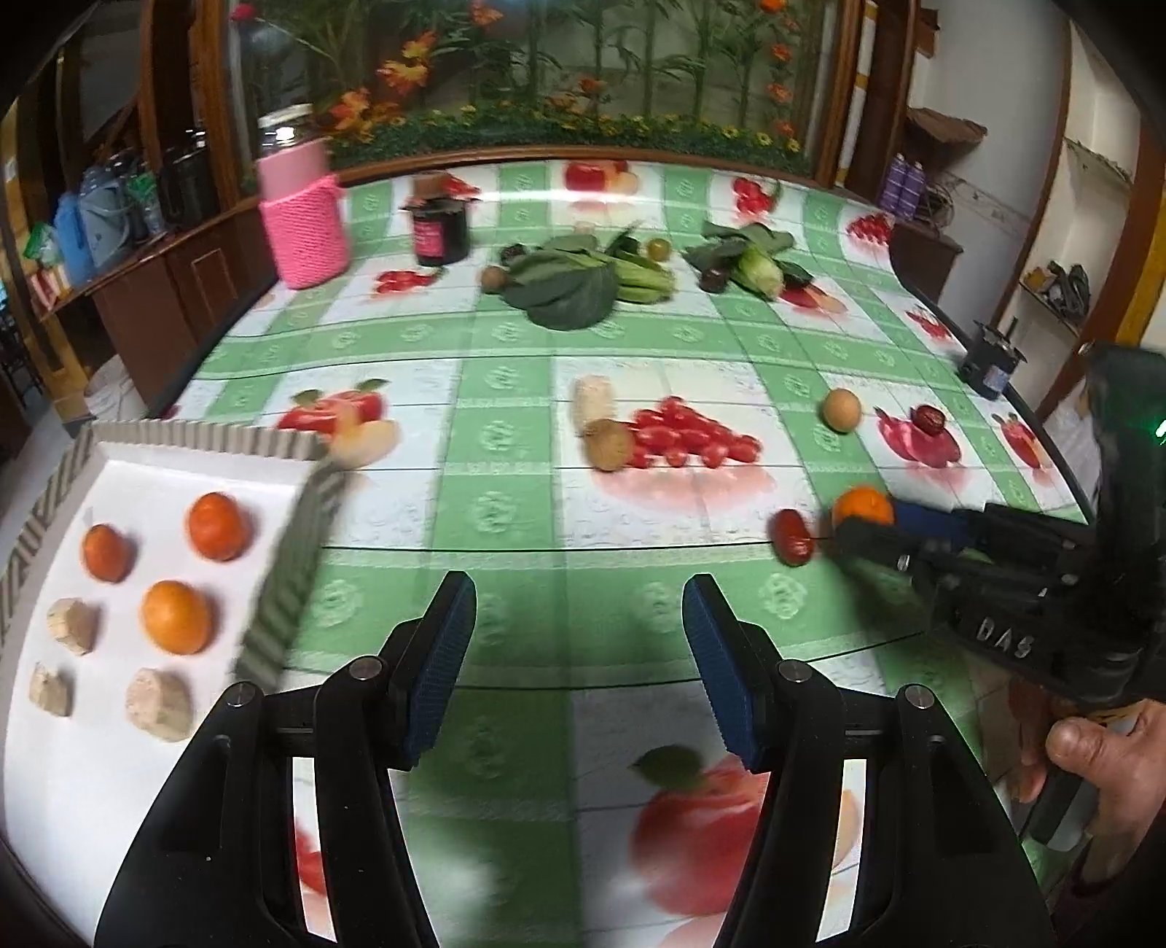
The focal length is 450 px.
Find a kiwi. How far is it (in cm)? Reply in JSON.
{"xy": [611, 443], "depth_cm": 20.6}
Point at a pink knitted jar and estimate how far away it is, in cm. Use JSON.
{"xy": [303, 212], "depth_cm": 29.8}
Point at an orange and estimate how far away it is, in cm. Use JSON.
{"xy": [864, 505], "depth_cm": 16.9}
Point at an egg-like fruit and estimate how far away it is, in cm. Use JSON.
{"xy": [842, 410], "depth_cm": 23.6}
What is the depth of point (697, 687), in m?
0.152
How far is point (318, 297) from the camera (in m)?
0.342
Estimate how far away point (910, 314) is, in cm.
40.9
